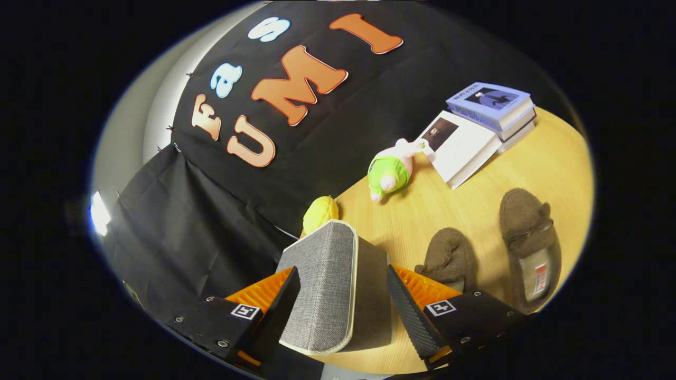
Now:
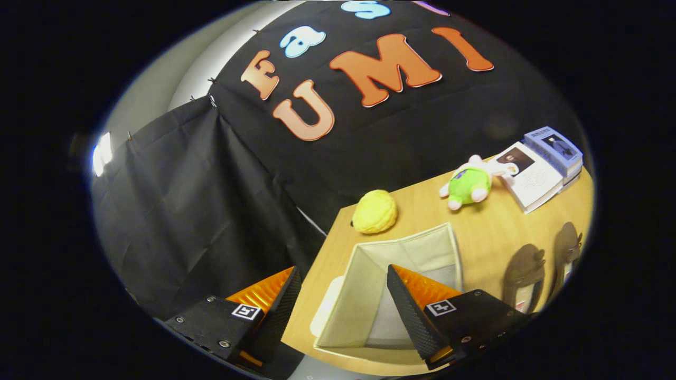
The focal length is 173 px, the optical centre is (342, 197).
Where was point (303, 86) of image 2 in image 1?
[240, 121]
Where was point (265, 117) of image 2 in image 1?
[223, 154]
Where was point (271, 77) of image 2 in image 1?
[214, 119]
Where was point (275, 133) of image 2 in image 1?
[235, 166]
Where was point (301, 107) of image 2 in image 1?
[245, 140]
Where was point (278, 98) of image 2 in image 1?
[226, 137]
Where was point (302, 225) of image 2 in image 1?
[283, 240]
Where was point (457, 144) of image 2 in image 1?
[386, 135]
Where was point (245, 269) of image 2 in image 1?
[243, 285]
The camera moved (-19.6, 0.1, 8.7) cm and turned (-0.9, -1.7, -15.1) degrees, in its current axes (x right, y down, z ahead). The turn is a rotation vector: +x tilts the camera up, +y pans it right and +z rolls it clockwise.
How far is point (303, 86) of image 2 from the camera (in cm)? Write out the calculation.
In image 1: (240, 121)
Lens distortion: too large to triangulate
Estimated depth ≈ 62.2 cm
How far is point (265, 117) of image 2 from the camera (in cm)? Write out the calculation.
In image 1: (223, 154)
Lens distortion: too large to triangulate
Estimated depth ≈ 79.4 cm
